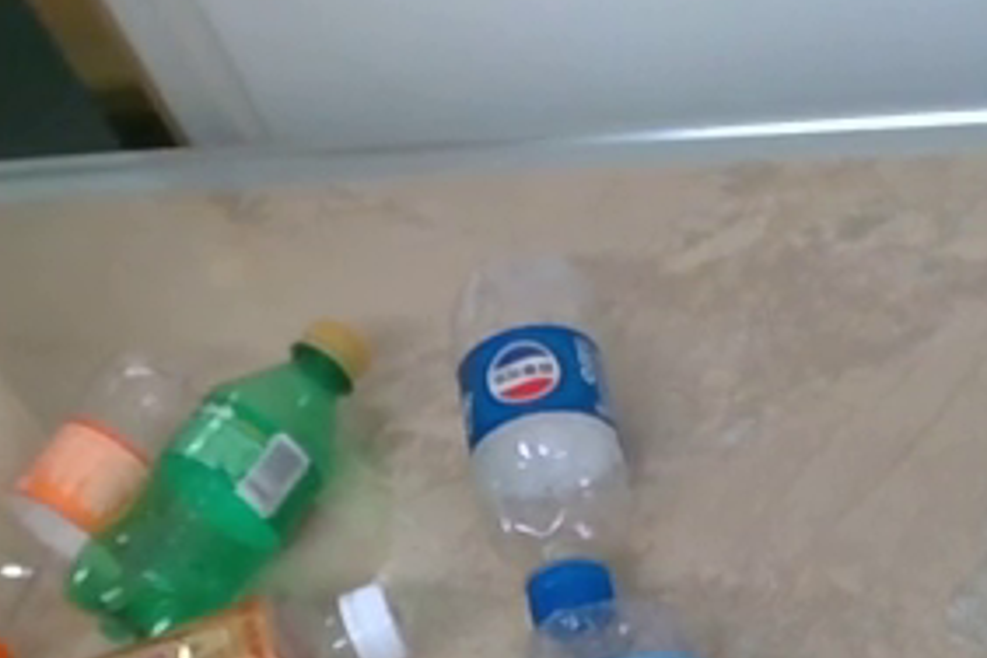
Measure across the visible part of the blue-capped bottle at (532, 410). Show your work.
Physical span ≈ 5.3 cm
Edge pixels: (467, 423), (608, 396)
Apparent span = sqrt((608 - 467)^2 + (423 - 396)^2) = 144 px
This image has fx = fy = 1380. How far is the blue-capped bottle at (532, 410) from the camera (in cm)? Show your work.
Distance from the camera = focal length * physical span / apparent span = 1380 * 5.3 / 144 = 50.8 cm
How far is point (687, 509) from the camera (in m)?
0.518
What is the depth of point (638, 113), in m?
0.754
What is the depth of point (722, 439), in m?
0.533
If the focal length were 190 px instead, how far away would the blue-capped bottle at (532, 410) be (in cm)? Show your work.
Distance from the camera = focal length * physical span / apparent span = 190 * 5.3 / 144 = 7.0 cm
